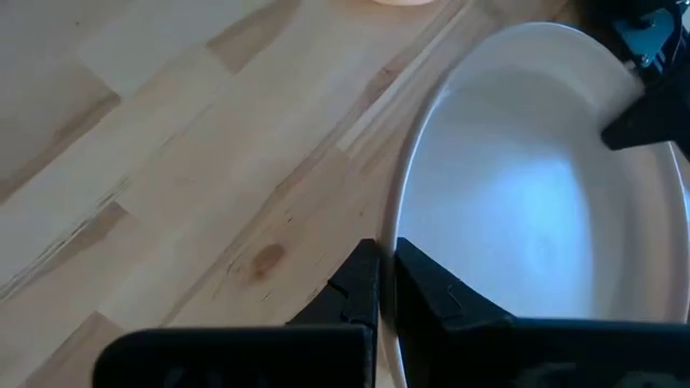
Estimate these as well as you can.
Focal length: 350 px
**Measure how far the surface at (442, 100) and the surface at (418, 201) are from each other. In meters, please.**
About 0.038 m.

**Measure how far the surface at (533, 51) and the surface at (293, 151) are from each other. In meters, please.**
About 0.188 m.

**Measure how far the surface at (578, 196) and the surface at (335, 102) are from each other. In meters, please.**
About 0.194 m.

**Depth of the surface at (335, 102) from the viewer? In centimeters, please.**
About 29.8 cm.

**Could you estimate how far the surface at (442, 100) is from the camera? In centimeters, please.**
About 13.0 cm.

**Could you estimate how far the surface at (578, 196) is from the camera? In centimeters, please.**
About 17.5 cm.

